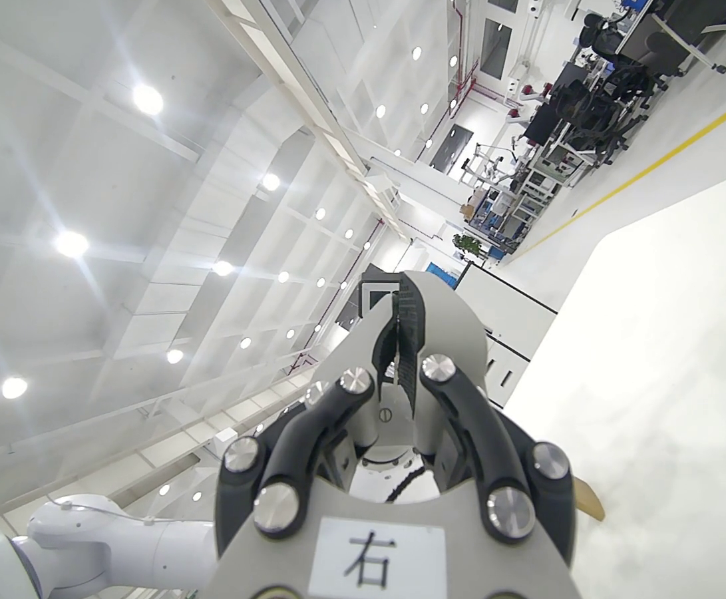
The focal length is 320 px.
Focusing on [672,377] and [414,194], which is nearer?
[672,377]

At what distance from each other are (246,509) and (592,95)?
4.67m

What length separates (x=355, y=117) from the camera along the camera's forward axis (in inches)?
171.18

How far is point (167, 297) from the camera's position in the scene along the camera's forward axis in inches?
131.43

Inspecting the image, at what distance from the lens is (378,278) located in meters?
0.27

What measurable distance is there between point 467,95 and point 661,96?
3.68m

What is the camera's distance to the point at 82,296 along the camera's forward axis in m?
2.79

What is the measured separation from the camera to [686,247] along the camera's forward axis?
29.4cm

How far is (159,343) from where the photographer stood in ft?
11.60

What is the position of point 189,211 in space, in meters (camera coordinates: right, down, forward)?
(-1.649, -0.834, 3.036)

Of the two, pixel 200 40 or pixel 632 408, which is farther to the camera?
pixel 200 40

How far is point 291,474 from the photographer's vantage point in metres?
0.06

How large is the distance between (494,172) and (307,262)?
3.75 metres

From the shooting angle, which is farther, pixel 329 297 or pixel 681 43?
pixel 329 297

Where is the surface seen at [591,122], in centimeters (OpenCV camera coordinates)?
(265.3, -205.6, 338.0)

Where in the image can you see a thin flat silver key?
[394,333]

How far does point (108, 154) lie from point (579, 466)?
3339mm

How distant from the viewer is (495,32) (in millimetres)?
5370
